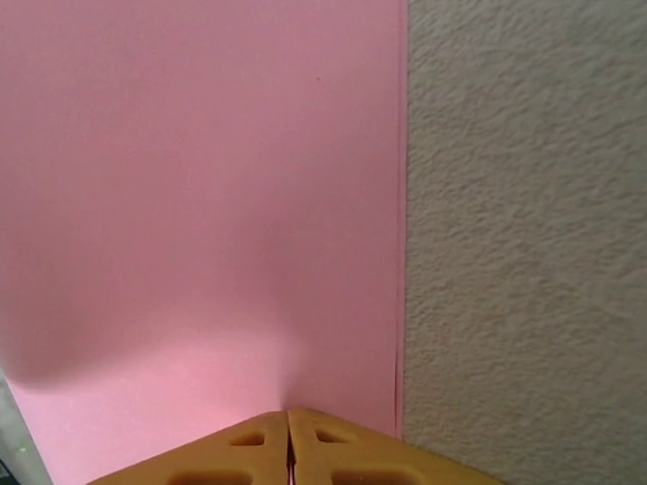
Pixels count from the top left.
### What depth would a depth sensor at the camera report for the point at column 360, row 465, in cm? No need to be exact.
7 centimeters

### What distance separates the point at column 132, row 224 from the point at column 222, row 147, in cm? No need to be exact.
3 centimeters

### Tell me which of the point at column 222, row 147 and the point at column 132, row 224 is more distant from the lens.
the point at column 132, row 224

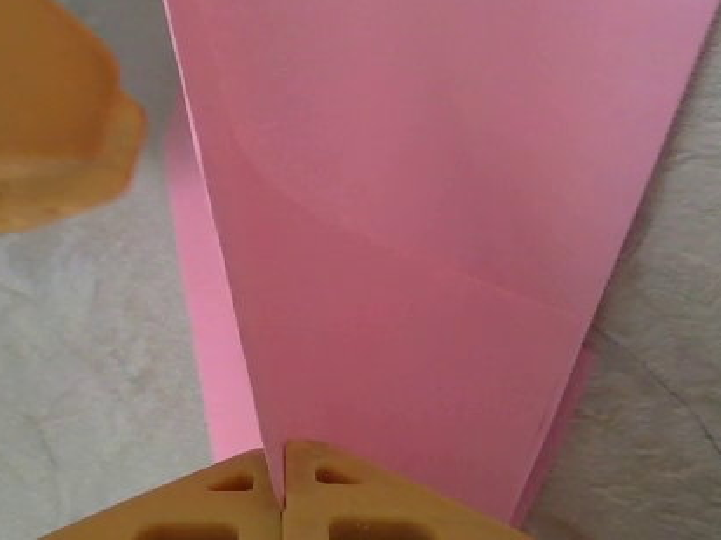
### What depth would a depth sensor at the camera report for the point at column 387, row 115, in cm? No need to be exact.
11 centimeters

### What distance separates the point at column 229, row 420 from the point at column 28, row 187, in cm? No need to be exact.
6 centimeters

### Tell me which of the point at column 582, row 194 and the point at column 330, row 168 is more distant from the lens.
the point at column 330, row 168

